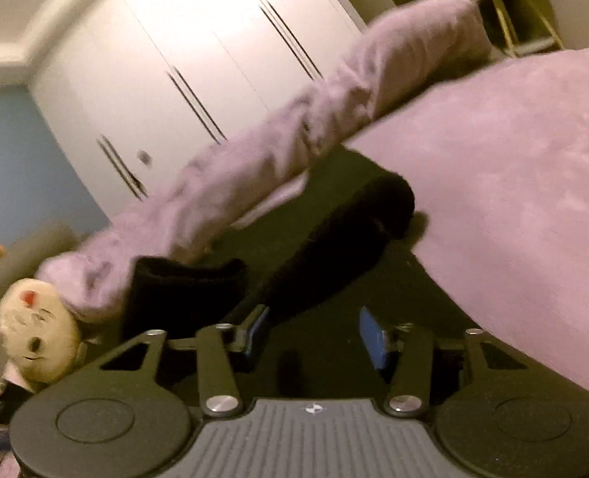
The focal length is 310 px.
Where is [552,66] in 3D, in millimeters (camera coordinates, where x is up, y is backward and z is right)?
(218, -237, 316)

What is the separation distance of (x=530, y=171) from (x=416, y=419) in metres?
0.172

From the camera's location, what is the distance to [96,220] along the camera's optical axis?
222.4cm

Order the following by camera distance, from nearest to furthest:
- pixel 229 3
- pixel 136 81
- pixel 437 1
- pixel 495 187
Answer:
pixel 495 187, pixel 437 1, pixel 229 3, pixel 136 81

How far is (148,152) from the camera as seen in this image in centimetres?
213.2

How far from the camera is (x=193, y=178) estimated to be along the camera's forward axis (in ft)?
2.924

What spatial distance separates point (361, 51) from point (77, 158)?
2598 mm

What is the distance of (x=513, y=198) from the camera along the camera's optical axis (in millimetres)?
139

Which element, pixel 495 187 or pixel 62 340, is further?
pixel 62 340

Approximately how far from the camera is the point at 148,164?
2.165 metres

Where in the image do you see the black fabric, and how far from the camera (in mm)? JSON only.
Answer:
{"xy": [343, 241], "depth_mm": 175}

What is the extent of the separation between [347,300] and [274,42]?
2.165 m

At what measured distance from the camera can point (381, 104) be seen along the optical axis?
53.2cm

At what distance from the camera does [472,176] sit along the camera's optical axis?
18.7 cm

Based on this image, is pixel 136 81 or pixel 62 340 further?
pixel 136 81

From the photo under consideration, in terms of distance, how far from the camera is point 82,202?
2154mm

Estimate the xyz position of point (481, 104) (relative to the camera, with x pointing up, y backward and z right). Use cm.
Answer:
(15.7, -28.6, 21.3)

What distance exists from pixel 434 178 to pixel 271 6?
7.104 ft
